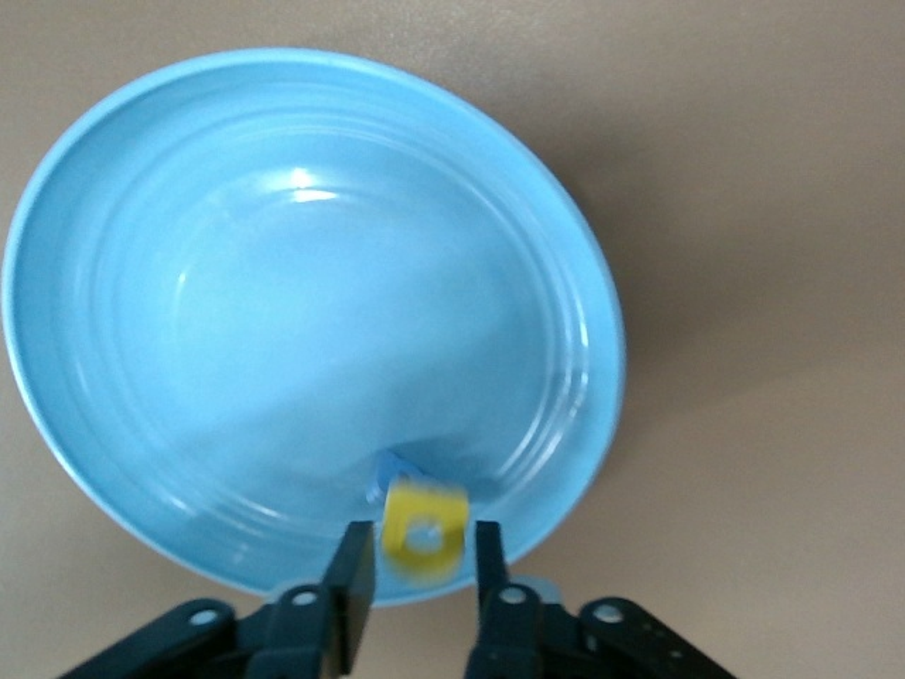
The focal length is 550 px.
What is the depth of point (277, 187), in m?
0.172
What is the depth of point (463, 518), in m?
0.155
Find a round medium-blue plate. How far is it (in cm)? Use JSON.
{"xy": [127, 239], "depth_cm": 17.8}
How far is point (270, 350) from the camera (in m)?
0.193
